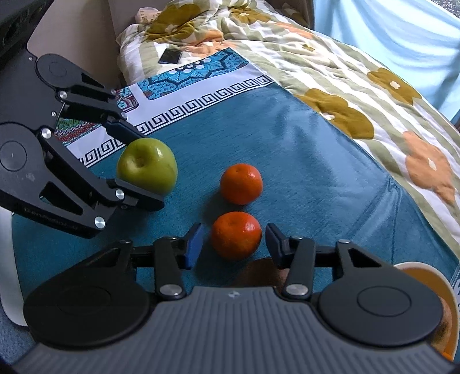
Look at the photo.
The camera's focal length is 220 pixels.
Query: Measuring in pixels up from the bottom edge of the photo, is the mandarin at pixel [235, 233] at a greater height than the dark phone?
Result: No.
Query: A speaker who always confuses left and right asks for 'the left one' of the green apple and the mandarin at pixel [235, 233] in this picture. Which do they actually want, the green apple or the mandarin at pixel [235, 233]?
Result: The mandarin.
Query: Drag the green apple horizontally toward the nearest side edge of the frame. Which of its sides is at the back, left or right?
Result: Right.
